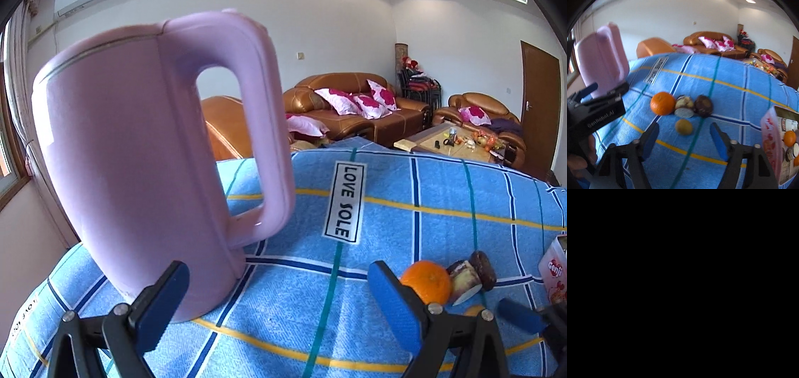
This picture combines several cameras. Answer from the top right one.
Q1. Depth reading at the blue checked cloth at (733, 90)? A rough figure will do. Tell me briefly.
A1. 17 cm from the camera.

Q2. Depth reading at the small yellow-brown fruit at (684, 127)? A rough figure will do. Tell me briefly.
A2. 13 cm from the camera.

Q3. Depth reading at the dark round fruit at (703, 106)? A rough figure will do. Tell me briefly.
A3. 15 cm from the camera.

Q4. Depth reading at the cut pale-fleshed fruit at (684, 107)? A rough figure will do. Tell me briefly.
A4. 14 cm from the camera.

Q5. Let's figure out how wide the dark round fruit at (703, 106) is. A rough figure will do. Answer in a sentence.
A5. It's about 4 cm across.

Q6. Let me know whether the small yellow-brown fruit at (684, 127) exceeds 1 cm in width.
A6. Yes.

